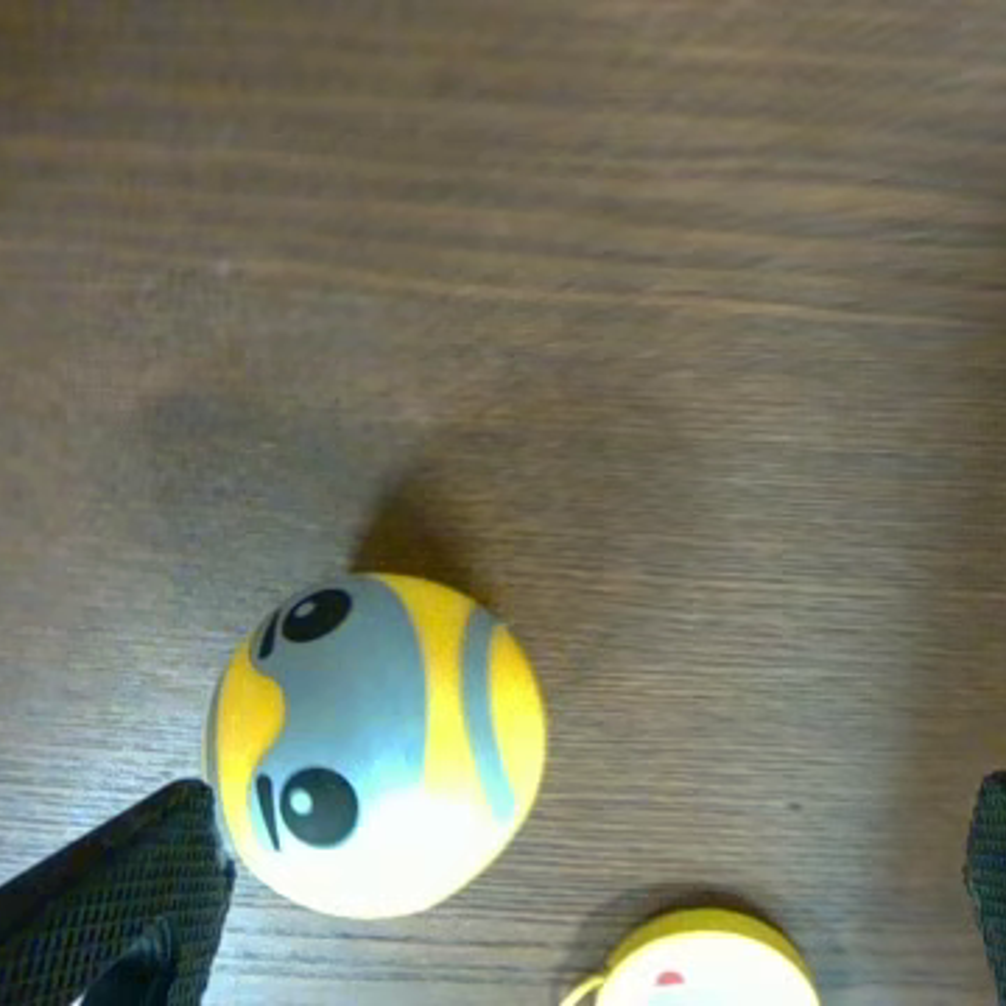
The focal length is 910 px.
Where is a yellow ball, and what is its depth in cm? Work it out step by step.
Pixel: (375, 725)
Endpoints: (332, 585), (422, 910)
Apparent span = sqrt((422 - 332)^2 + (910 - 585)^2) = 337 px
Actual span ≈ 5.6 cm
Distance from the camera = focal length * actual span / apparent span = 910 * 5.6 / 337 = 15.1 cm
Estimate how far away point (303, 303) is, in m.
0.175
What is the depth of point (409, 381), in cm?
17.8
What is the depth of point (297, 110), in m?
0.166
